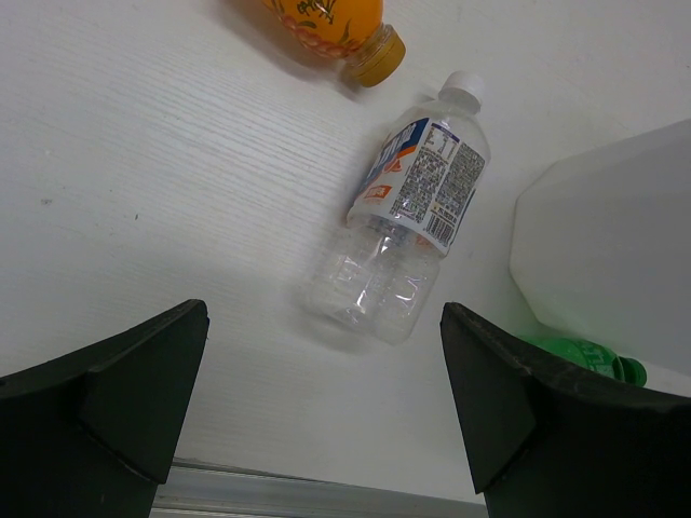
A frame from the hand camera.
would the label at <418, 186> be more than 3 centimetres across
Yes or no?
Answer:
Yes.
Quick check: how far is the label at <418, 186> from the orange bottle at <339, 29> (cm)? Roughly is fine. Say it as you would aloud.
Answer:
Ten centimetres.
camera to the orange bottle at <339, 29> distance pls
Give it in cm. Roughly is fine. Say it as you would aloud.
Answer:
Twenty-five centimetres.
